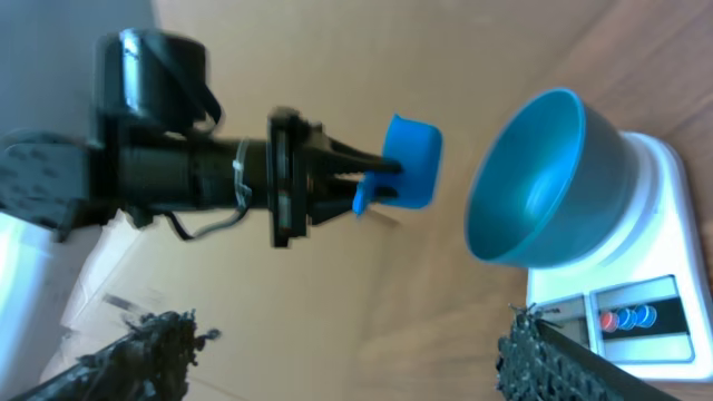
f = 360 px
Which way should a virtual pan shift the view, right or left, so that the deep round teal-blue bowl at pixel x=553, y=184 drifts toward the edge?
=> Left.
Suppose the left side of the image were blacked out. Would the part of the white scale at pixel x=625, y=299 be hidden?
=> No.
